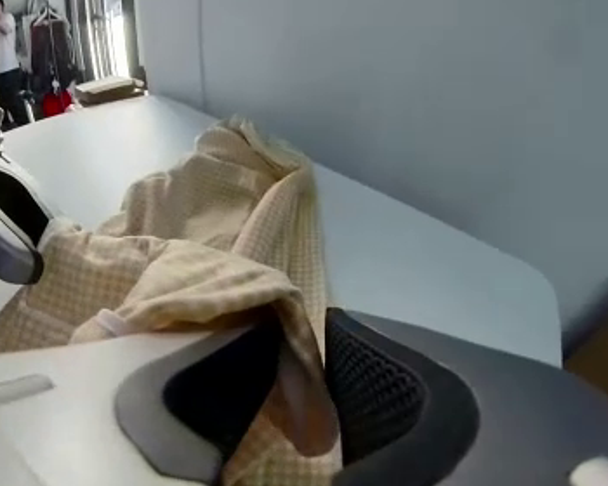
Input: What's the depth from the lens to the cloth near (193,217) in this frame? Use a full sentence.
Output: The distance from the camera to the cloth near (193,217) comes out to 26.8 centimeters.
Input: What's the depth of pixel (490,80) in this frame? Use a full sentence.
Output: The distance from the camera to pixel (490,80) comes out to 28.1 centimeters.
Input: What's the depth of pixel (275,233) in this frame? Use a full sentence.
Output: The distance from the camera to pixel (275,233) comes out to 24.2 centimeters.
